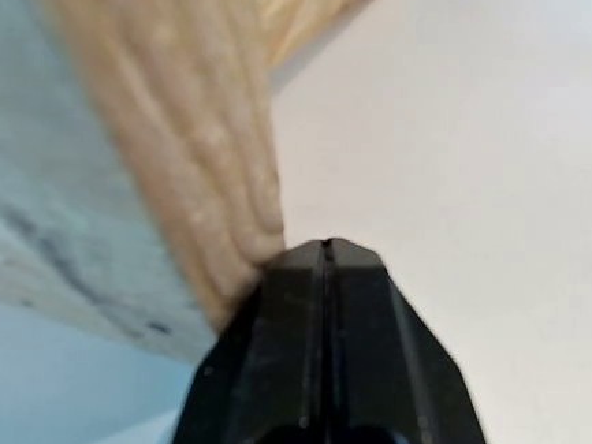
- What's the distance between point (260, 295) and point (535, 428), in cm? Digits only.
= 6.1
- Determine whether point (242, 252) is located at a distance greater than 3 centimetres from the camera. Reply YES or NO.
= YES.
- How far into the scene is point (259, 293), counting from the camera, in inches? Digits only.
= 2.8
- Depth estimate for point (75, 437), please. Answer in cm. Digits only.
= 7.9
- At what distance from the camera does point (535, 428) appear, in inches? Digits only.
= 3.1
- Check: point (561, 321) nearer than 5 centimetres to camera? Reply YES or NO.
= NO.
